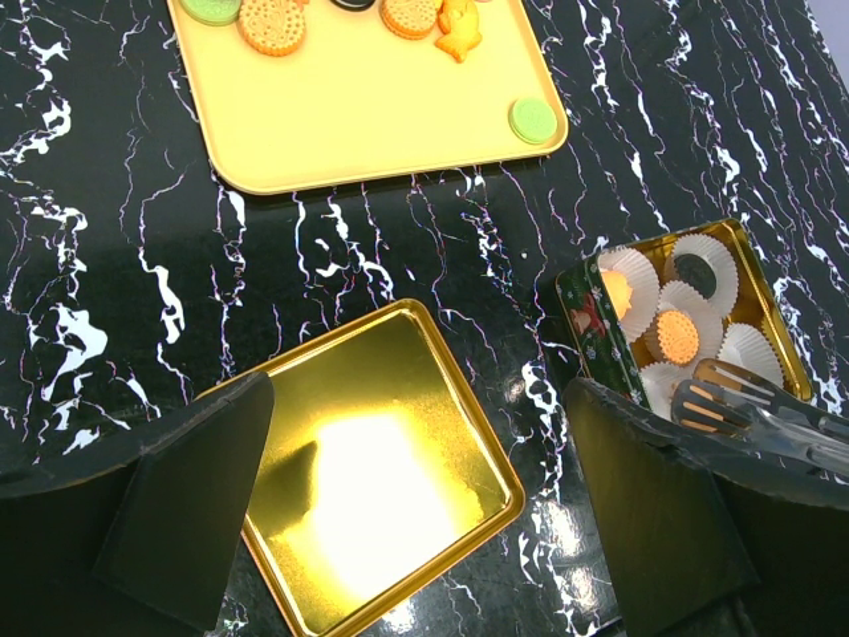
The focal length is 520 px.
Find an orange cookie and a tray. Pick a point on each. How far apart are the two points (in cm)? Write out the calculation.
Orange cookie: pixel (272, 25), depth ≈ 39.2 cm
Tray: pixel (366, 102), depth ≈ 41.4 cm
Offset in the image plane ≈ 8.6 cm
Depth offset = 41.4 − 39.2 = 2.2 cm
Straight-line distance = √(offset in the image plane² + depth offset²) = √(8.6² + 2.2²) = 8.9 cm
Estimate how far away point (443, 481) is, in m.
0.362
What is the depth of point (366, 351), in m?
0.366
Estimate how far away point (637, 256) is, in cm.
42.4
